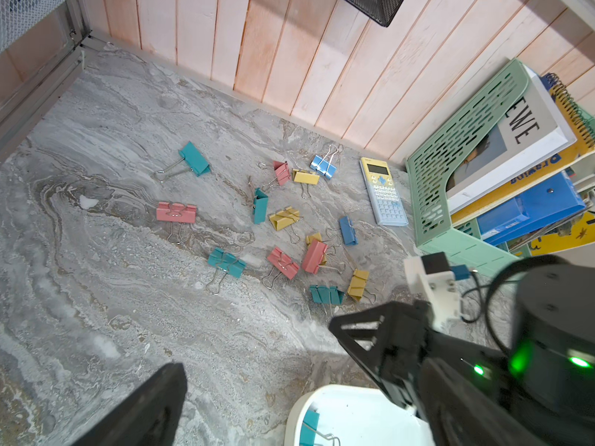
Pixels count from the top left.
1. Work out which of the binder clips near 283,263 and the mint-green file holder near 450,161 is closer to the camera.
The binder clips.
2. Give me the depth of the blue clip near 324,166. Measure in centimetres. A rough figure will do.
52 centimetres.
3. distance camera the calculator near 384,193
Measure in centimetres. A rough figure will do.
55 centimetres.
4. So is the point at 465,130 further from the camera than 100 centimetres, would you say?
Nope.
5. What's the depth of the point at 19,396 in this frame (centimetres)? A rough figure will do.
24 centimetres.
